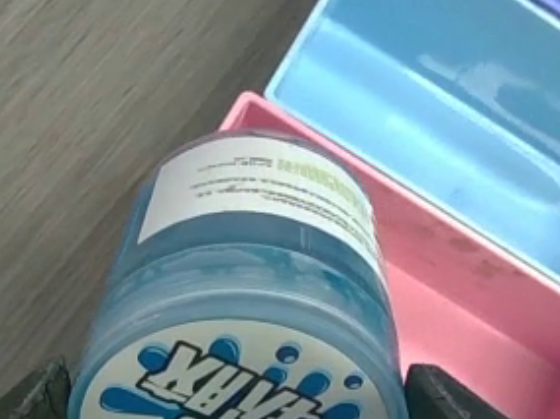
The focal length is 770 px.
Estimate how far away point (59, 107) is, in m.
0.281
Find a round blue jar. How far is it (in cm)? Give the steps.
Pixel: (238, 412)
Opposite edges: (83, 361), (392, 318)
Span in pixels = √((392 - 83)² + (361 - 318)²) = 312 px
Actual span ≈ 6.0 cm
Depth = focal length · actual span / span in pixels = 770 · 6.0 / 312 = 14.8 cm
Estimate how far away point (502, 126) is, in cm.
30.6
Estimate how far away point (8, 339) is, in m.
0.269
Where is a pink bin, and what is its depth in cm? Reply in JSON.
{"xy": [523, 343], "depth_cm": 29.5}
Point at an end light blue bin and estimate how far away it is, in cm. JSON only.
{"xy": [423, 63], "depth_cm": 29.6}
